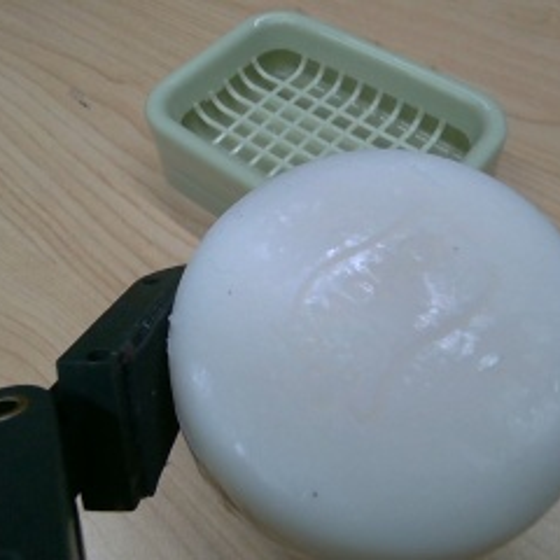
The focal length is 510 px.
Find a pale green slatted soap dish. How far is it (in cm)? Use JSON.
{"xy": [292, 94], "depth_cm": 21.6}
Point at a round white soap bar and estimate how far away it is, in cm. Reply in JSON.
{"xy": [388, 344], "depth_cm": 7.0}
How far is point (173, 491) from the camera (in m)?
0.149
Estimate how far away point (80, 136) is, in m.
0.227
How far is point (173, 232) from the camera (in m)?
0.198
